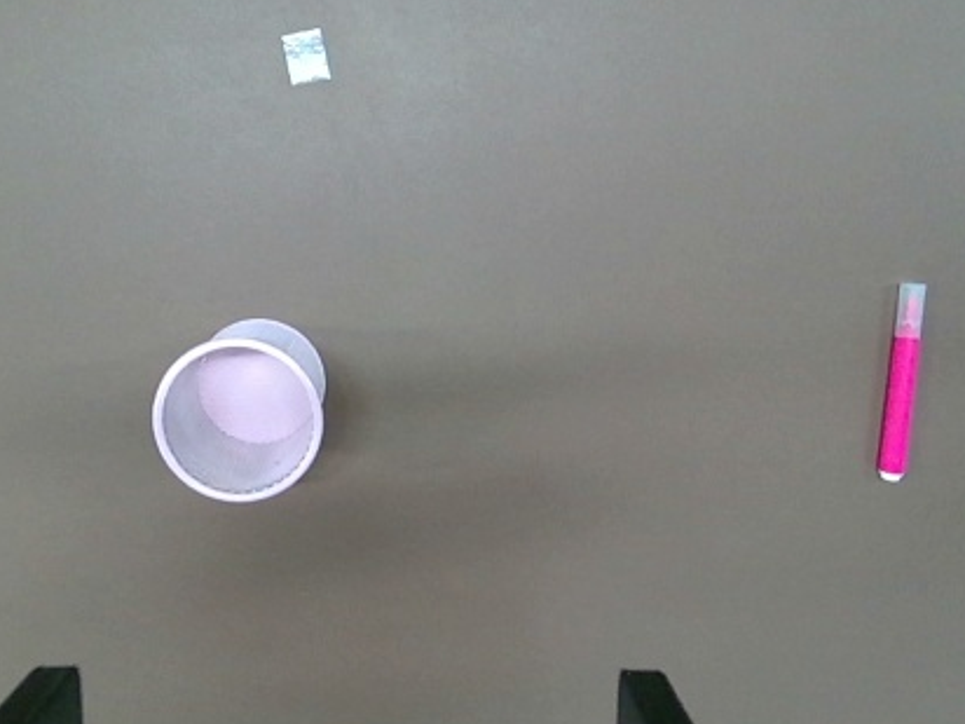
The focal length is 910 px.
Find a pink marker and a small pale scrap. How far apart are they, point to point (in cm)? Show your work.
Pink marker: pixel (909, 291), depth ≈ 58.3 cm
Small pale scrap: pixel (305, 57), depth ≈ 54.8 cm
Offset across the image ≈ 41.1 cm
Depth offset = 58.3 - 54.8 = 3.5 cm
Distance = sqrt(offset across the image^2 + depth offset^2) = sqrt(41.1^2 + 3.5^2) = 41.2 cm
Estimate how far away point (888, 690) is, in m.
0.638
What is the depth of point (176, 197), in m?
0.560
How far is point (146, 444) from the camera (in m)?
0.587
